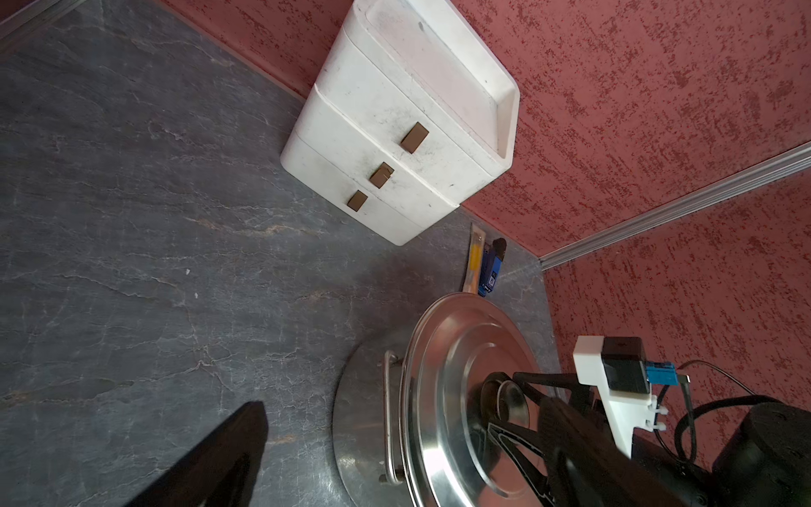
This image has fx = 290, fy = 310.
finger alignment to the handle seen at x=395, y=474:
0.006 metres left and 0.195 metres down
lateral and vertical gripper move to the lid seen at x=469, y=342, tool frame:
0.076 metres right and 0.144 metres down
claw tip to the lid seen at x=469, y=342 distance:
0.245 metres
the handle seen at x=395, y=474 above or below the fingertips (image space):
below
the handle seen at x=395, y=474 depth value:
0.256 metres
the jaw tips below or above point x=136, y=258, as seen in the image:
below
